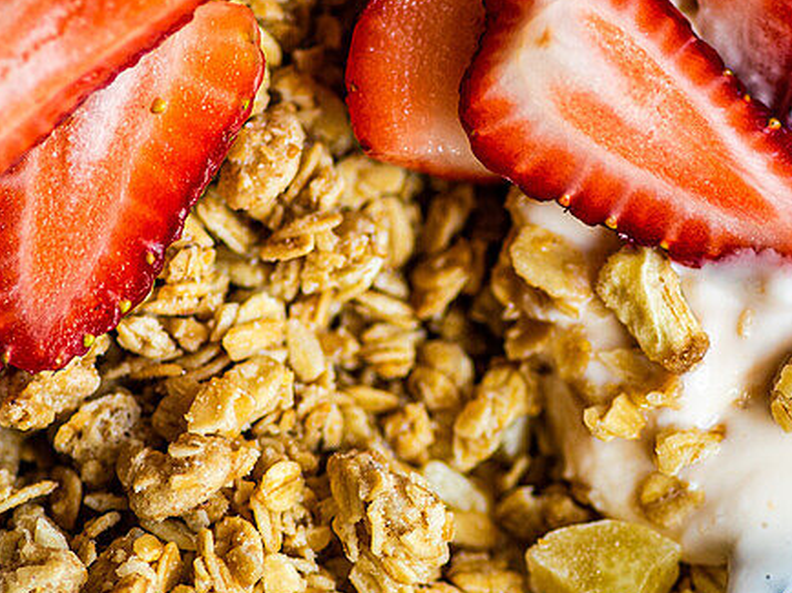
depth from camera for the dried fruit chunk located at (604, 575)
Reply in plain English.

It's 9.0 in away.

